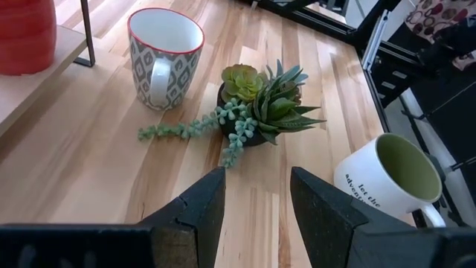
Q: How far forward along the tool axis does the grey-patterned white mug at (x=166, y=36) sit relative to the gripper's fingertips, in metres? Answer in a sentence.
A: Along the tool axis, the grey-patterned white mug at (x=166, y=36) sits beyond the tool tip by 0.235 metres.
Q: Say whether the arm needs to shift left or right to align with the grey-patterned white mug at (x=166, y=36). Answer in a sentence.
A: Compared with the jaws, the grey-patterned white mug at (x=166, y=36) is off to the left.
